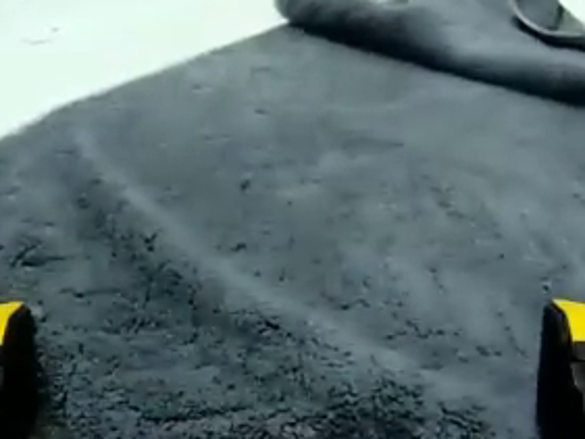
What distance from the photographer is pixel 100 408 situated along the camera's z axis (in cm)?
9.6

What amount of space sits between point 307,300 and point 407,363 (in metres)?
0.034

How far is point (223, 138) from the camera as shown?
198mm

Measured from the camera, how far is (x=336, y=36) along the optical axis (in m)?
0.306

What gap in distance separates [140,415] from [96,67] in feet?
0.887

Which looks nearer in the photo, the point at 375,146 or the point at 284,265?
the point at 284,265

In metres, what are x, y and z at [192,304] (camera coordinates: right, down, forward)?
(-0.028, 0.025, 0.124)

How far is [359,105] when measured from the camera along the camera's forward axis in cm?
22.6

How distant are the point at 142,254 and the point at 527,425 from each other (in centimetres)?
12.1

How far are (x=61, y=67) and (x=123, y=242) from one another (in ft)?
0.731

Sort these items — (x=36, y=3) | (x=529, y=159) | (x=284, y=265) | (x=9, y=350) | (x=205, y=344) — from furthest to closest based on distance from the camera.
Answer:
(x=36, y=3) → (x=529, y=159) → (x=284, y=265) → (x=205, y=344) → (x=9, y=350)

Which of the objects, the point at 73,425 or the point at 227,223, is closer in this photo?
the point at 73,425

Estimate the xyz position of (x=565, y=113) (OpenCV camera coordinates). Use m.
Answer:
(0.161, -0.053, 0.218)

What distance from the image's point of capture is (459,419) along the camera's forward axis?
0.307 ft

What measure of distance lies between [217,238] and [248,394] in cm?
5.9

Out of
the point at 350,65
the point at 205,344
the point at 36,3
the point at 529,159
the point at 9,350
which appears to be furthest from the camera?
the point at 36,3

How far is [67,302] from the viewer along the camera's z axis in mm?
121

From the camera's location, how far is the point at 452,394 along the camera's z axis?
99 millimetres

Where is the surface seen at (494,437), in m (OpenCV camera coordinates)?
(0.046, 0.054, 0.087)

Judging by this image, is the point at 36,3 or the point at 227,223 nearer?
the point at 227,223

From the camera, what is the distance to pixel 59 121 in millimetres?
206

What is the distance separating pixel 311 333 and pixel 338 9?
25.8 centimetres

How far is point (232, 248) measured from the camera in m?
0.143
